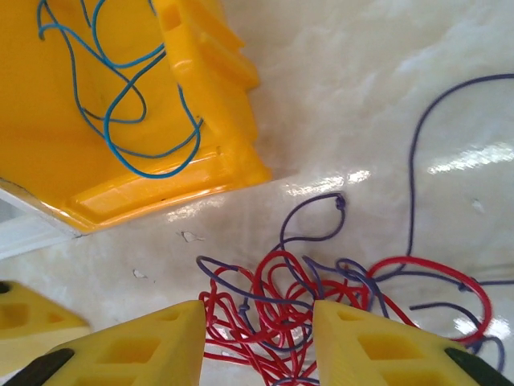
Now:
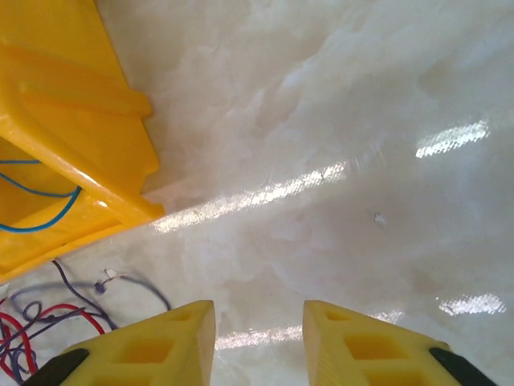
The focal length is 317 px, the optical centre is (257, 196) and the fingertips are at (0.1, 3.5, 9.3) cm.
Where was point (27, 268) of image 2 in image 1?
[122, 221]
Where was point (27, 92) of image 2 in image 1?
[204, 42]
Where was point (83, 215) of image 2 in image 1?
[197, 170]
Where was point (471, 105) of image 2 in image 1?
out of view
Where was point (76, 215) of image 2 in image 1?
[192, 169]
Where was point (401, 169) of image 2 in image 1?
[508, 159]
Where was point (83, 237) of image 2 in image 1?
[184, 194]
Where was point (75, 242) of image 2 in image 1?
[174, 199]
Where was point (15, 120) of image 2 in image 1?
[195, 65]
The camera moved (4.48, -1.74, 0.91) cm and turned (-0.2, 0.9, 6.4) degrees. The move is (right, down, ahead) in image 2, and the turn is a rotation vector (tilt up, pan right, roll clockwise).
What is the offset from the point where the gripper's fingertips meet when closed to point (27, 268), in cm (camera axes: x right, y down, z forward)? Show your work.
Same point in image 1: (122, 221)
Lens distortion: small
Corrected for the turn = (122, 221) rotated by (0.2, -0.9, -6.4) degrees = (120, 235)
Parallax in x = 120 - 27 = 93 px
Pixels from centre = 120 - 257 = -137 px
Depth = (focal length · move right - pixels from centre · move ahead) / parallax = (317 · 4.48 - (-137) · 0.91) / 93 = (1420.16 - (-124.67)) / 93 = 1544.83 / 93 = 16.6 cm
Right of the camera ≈ -12.2 cm
Down from the camera ≈ 3.9 cm
From the fingertips = (right, down, depth) - fingertips = (-12.2, 3.9, 16.6) - (0.1, 3.5, 9.3) = (-12.3, 0.4, 7.3) cm
If I closed now, would that point be between the fingertips? no
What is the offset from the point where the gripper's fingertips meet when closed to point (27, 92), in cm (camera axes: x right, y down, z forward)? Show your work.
Same point in image 1: (204, 42)
Lens distortion: small
Corrected for the turn = (204, 42) rotated by (0.2, -0.9, -6.4) degrees = (182, 47)
Parallax in x = 182 - 27 = 155 px
Pixels from centre = 182 - 257 = -75 px
Depth = (focal length · move right - pixels from centre · move ahead) / parallax = (317 · 4.48 - (-75) · 0.91) / 155 = (1420.16 - (-68.25)) / 155 = 1488.41 / 155 = 9.6 cm
Right of the camera = (x - centre x) · depth / focal length = (27 - 257) · 9.6 / 317 = -7.0 cm
Down from the camera = (y - centre y) · depth / focal length = (92 - 196) · 9.6 / 317 = -3.1 cm
From the fingertips = (right, down, depth) - fingertips = (-7.0, -3.1, 9.6) - (0.1, 3.5, 9.3) = (-7.1, -6.6, 0.3) cm
If I closed now, would that point be between the fingertips? no
